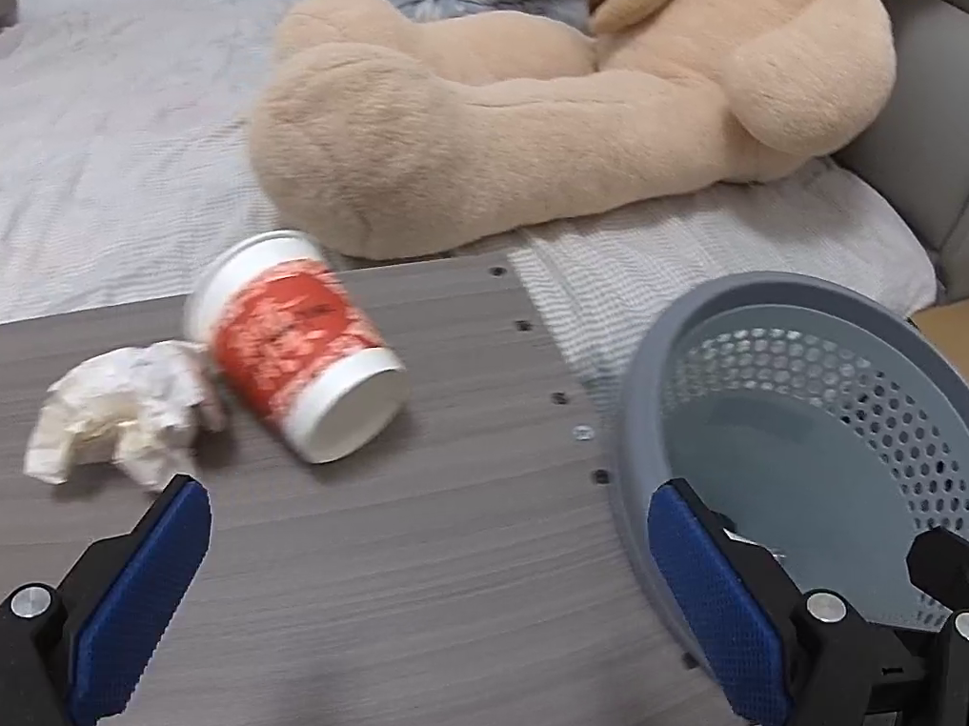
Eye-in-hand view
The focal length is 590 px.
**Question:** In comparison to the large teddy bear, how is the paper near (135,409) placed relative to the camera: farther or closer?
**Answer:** closer

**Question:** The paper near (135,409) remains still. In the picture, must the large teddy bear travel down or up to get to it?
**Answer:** down

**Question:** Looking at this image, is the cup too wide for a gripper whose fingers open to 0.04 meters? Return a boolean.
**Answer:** true

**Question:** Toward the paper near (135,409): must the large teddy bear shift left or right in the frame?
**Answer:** left

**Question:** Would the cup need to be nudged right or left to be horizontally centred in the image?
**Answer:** right

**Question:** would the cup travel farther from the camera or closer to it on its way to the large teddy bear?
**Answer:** farther

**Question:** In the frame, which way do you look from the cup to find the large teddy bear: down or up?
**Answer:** up

